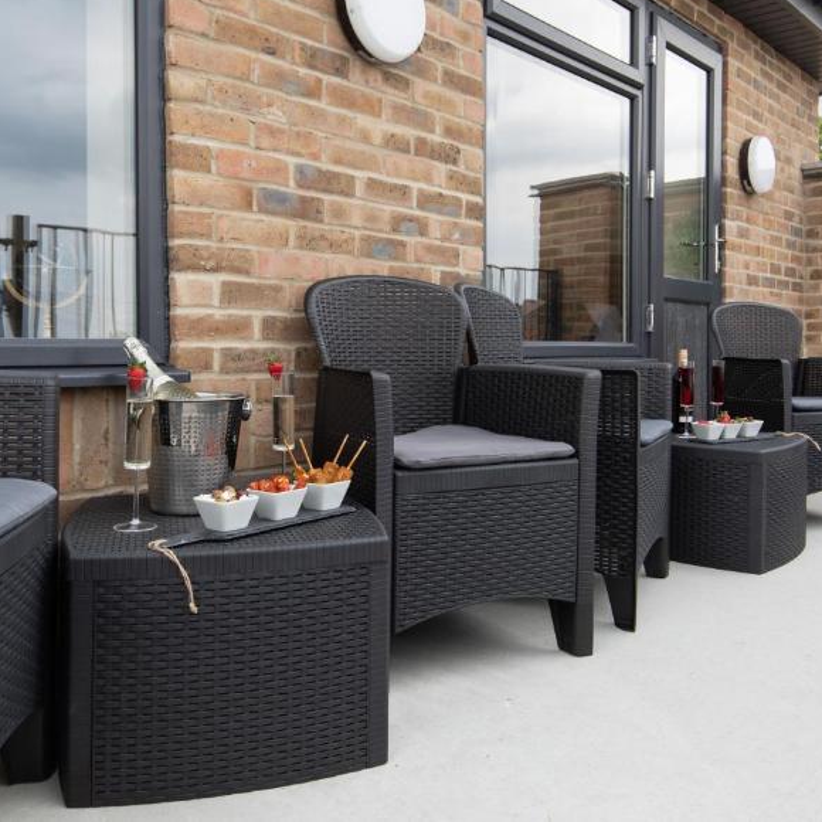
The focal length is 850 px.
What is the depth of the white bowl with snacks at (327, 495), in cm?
184.3
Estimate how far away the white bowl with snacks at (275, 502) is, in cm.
174.2
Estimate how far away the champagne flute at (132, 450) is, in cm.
170.6
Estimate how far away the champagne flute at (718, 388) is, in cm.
347.9
